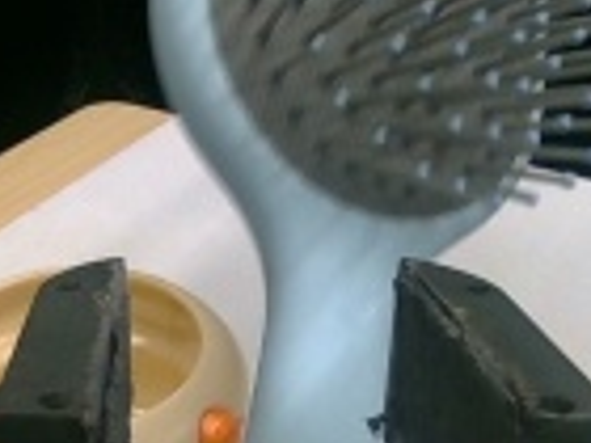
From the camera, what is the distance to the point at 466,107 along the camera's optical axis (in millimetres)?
151

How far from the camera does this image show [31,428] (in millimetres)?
74

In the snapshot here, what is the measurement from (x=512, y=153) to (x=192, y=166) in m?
0.444

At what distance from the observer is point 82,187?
557 millimetres

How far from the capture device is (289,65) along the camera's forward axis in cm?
14.4

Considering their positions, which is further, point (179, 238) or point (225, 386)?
point (179, 238)

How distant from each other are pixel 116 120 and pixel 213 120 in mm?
557

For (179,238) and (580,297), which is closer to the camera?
(580,297)

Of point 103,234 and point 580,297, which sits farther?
point 103,234

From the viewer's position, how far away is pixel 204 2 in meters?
0.141

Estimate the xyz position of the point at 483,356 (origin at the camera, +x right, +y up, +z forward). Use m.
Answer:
(0.017, -0.012, 0.085)

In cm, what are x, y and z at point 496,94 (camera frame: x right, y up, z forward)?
(3.1, 2.0, 15.2)

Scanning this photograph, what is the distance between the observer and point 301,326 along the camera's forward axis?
0.477 ft

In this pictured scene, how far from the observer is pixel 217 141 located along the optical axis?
0.477ft

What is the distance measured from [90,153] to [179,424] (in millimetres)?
423

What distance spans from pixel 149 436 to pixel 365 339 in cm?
10.4

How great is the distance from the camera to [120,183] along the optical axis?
564 mm

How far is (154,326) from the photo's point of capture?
0.284 meters

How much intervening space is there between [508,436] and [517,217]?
0.471 metres

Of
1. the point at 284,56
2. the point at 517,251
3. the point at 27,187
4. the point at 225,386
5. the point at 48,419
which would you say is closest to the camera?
the point at 48,419

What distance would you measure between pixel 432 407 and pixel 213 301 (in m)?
0.366

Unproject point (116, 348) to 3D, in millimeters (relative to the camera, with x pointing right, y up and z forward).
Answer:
(-19, -14, 97)

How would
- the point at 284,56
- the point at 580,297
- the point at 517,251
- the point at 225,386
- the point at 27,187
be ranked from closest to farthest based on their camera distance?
the point at 284,56
the point at 225,386
the point at 580,297
the point at 517,251
the point at 27,187
